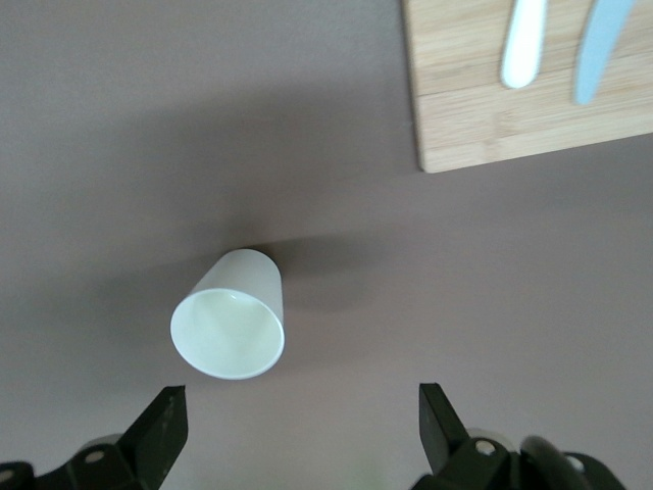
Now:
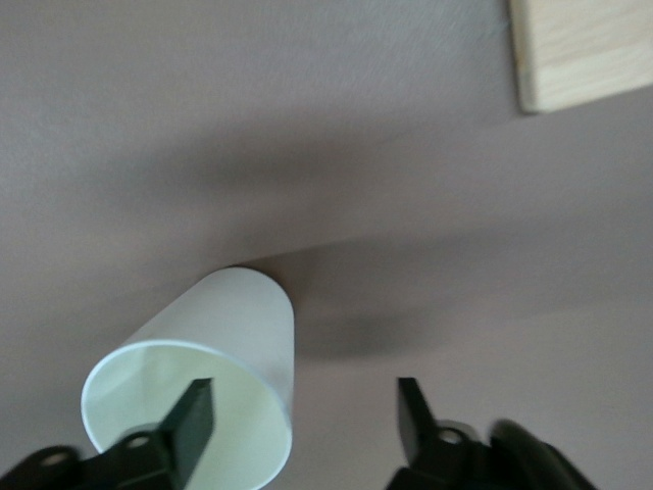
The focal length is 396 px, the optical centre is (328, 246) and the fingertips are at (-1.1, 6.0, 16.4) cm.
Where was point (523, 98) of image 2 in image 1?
[420, 162]
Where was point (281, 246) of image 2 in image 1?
[275, 236]
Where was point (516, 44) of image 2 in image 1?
[417, 134]
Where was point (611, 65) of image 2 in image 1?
[463, 153]
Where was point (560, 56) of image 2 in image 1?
[437, 146]
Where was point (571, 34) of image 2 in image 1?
[443, 135]
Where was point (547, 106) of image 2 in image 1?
[431, 170]
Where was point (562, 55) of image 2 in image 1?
[438, 146]
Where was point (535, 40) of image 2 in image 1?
[424, 136]
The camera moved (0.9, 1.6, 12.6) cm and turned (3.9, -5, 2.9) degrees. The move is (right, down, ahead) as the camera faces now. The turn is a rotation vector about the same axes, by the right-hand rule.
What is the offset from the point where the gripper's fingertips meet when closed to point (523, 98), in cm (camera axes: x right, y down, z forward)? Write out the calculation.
Match in image 1: (420, 162)
Lens distortion: small
Corrected for the turn = (420, 162) rotated by (-3.9, 5, -2.9) degrees = (452, 183)
Parallax in y = 183 - 98 = 85 px
Pixels from centre = 183 - 246 = -63 px
Depth = (focal length * move down - pixels from centre * move ahead) / parallax = (396 * 1.6 - (-63) * 12.6) / 85 = (633.6 - (-793.8)) / 85 = 1427.4 / 85 = 16.8 cm
Right of the camera ≈ 8.4 cm
Down from the camera ≈ -6.4 cm
Offset = (right, down, depth) - fingertips = (8.4, -6.4, 16.8) - (-1.1, 6.0, 16.4) = (9.5, -12.4, 0.4) cm
Between the fingers? no
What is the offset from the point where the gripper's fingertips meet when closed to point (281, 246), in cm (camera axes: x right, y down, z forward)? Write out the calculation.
Match in image 1: (275, 236)
Lens distortion: small
Corrected for the turn = (275, 236) rotated by (-3.9, 5, -2.9) degrees = (310, 265)
Parallax in x = 310 - 281 = 29 px
Pixels from centre = 310 - 328 = -18 px
Depth = (focal length * move right - pixels from centre * move ahead) / parallax = (396 * 0.9 - (-18) * 12.6) / 29 = (356.4 - (-226.8)) / 29 = 583.2 / 29 = 20.1 cm
Right of the camera = (x - centre x) * depth / focal length = (281 - 328) * 20.1 / 396 = -2.4 cm
Down from the camera = (y - centre y) * depth / focal length = (246 - 246) * 20.1 / 396 = 0.0 cm
Offset = (right, down, depth) - fingertips = (-2.4, 0.0, 20.1) - (-1.1, 6.0, 16.4) = (-1.3, -6.0, 3.7) cm
Between the fingers? no
